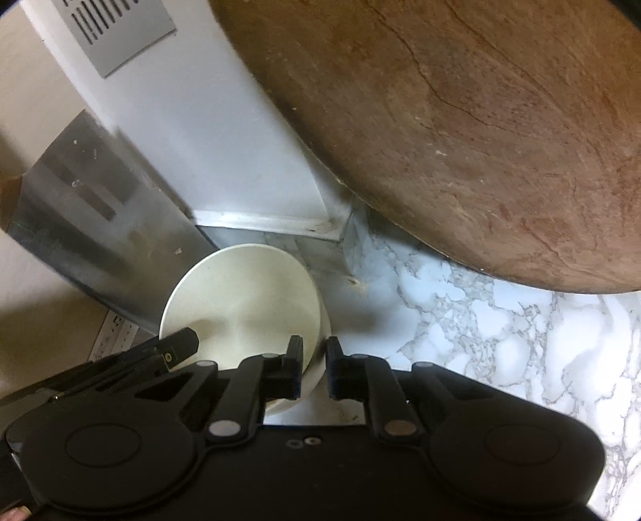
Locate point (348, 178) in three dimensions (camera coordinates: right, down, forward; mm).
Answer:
(17, -44, 134)

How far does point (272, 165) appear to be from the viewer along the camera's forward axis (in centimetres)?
16.5

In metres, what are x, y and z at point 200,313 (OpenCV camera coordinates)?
(-0.076, 0.027, 0.193)

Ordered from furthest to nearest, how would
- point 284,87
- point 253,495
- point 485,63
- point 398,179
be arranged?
point 398,179
point 284,87
point 485,63
point 253,495

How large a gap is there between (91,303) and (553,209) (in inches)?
11.90

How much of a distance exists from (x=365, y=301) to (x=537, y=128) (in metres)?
0.170

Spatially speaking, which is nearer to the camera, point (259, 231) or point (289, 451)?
point (289, 451)

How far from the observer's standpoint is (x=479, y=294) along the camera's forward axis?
0.648 feet

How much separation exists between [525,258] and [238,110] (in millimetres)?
185

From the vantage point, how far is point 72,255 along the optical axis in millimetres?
151

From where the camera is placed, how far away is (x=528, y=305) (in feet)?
0.588

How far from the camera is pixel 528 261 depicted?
152mm

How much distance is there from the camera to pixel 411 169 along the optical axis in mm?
119

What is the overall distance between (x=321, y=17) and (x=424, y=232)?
12.2cm

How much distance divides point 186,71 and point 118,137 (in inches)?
3.67

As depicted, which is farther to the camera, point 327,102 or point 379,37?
point 327,102

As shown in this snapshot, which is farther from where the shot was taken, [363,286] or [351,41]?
[363,286]

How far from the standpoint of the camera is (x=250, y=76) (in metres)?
0.113

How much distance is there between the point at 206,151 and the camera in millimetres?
169

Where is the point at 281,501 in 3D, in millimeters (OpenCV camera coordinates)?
(-5, 37, 38)

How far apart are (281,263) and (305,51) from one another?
0.426 ft

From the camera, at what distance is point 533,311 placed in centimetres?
17.6

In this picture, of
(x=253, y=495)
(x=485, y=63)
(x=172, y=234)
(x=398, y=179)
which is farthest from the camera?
(x=172, y=234)
